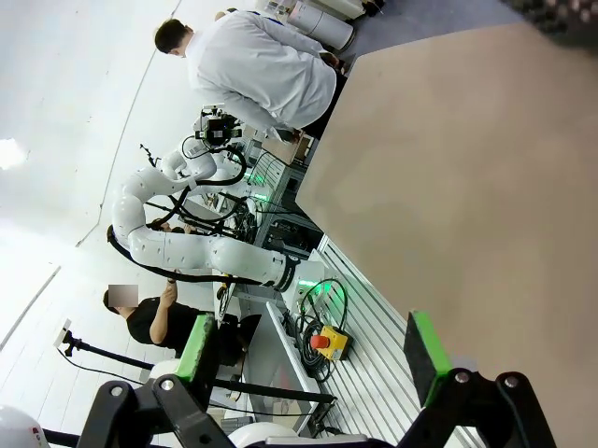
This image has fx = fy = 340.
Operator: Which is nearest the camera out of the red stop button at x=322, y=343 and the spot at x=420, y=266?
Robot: spot at x=420, y=266
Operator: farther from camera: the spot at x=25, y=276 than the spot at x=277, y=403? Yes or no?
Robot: yes
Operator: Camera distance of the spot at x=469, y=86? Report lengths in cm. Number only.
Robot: 55
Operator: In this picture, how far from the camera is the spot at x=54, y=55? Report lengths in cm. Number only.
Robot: 264
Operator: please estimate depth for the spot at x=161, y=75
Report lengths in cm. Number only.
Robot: 314
